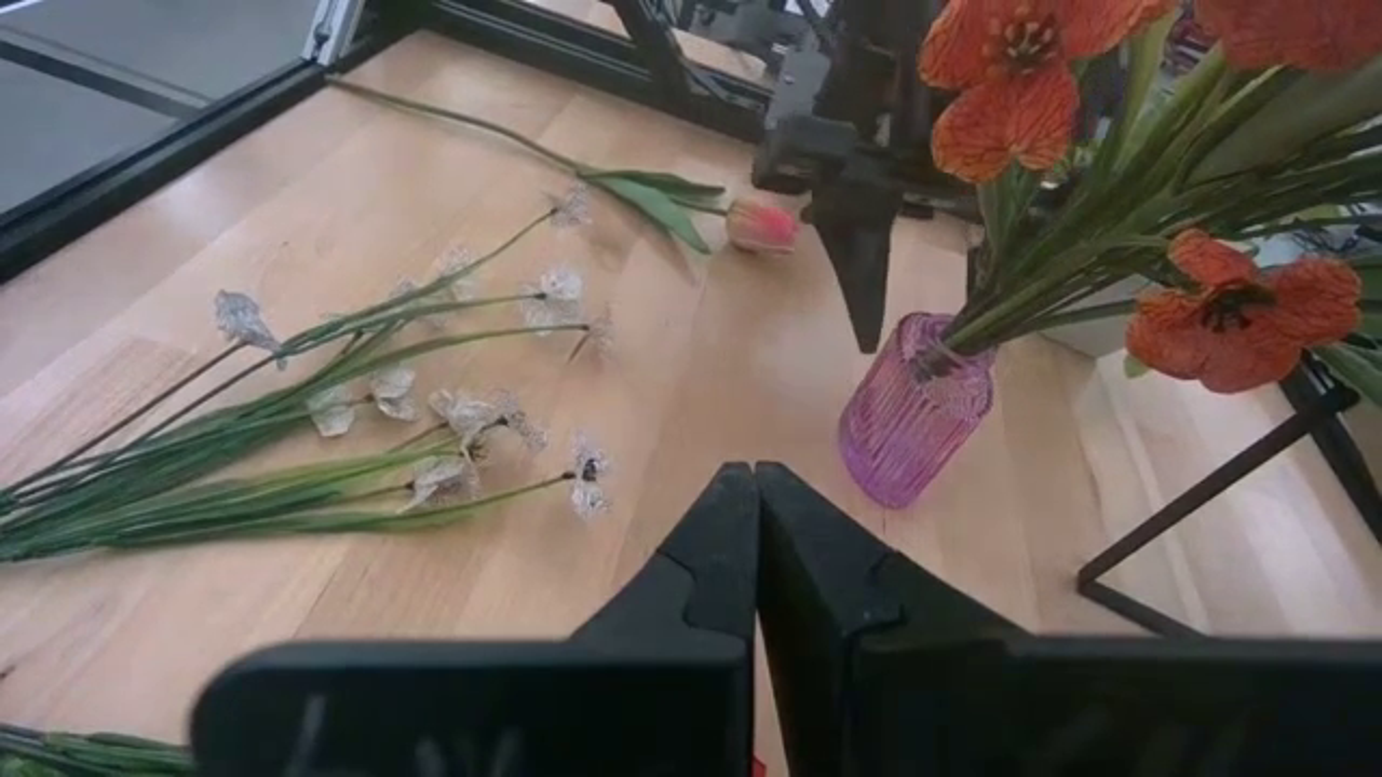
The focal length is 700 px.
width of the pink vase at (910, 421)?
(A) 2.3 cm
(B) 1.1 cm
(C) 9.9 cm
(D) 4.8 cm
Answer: D
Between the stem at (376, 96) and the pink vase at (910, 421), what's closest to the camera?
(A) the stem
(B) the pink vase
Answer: B
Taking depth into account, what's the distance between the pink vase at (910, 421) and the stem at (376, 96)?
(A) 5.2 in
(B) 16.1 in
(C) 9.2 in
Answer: B
